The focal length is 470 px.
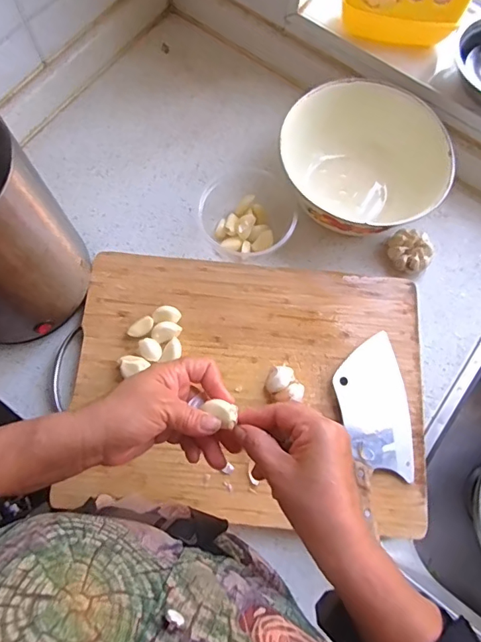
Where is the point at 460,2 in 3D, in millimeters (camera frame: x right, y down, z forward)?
(252, -364, 534)

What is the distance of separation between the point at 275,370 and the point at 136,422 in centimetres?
21.8

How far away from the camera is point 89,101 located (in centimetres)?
66.8

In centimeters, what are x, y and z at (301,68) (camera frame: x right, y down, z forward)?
(8.7, -36.2, 66.9)

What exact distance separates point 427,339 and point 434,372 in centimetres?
4.1

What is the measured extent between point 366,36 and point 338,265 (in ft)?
0.975

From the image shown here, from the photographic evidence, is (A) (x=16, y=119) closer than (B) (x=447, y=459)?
Yes

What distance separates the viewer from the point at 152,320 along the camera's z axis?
53.2 cm

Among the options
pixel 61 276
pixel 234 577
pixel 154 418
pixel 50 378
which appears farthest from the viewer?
pixel 50 378

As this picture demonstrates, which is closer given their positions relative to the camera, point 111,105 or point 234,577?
point 234,577

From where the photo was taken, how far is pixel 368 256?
60.2cm

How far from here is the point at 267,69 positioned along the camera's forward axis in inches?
27.55

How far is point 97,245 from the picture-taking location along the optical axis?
593 mm

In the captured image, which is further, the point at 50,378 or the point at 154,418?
the point at 50,378

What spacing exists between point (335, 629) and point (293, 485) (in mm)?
124

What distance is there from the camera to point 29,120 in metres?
0.629

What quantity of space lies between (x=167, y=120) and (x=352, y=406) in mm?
462

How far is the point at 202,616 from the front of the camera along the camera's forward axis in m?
0.248

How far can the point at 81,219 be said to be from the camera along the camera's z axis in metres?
0.605

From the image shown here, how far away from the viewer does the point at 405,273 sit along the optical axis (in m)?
0.583

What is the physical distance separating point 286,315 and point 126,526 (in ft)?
1.041

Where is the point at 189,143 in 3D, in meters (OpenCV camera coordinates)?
(-0.071, -0.246, 0.647)

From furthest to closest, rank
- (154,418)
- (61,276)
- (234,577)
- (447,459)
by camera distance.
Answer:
(447,459)
(61,276)
(154,418)
(234,577)
